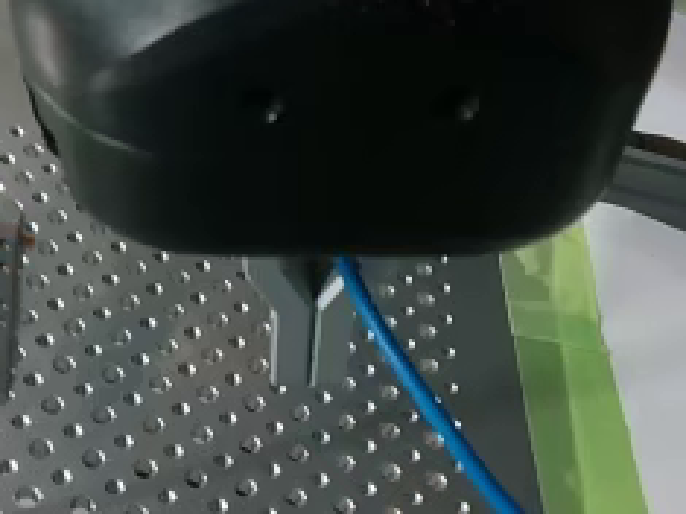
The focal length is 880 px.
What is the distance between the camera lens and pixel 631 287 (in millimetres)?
486

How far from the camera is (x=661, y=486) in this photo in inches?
15.95

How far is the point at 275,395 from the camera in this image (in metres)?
0.370

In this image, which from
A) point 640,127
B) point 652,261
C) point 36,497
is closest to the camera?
point 36,497

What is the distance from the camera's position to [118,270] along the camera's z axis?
15.26 inches

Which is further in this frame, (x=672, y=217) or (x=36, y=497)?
(x=672, y=217)

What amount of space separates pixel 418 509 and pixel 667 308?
20.4 centimetres

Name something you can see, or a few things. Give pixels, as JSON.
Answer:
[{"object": "blue cable", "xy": [451, 430]}]

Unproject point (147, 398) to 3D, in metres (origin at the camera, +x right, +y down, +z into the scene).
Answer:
(-0.078, 0.057, 0.348)

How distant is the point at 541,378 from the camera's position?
42.5cm

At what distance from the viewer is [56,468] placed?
0.317 meters

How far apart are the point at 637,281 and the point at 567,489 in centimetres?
14.6

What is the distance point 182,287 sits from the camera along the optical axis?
15.45 inches

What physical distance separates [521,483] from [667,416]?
97mm

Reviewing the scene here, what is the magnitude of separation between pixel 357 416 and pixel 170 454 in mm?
83

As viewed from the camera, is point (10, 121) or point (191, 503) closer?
point (191, 503)

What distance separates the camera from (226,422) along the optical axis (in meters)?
0.357

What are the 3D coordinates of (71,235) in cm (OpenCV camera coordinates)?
(-12.3, -1.0, 39.3)
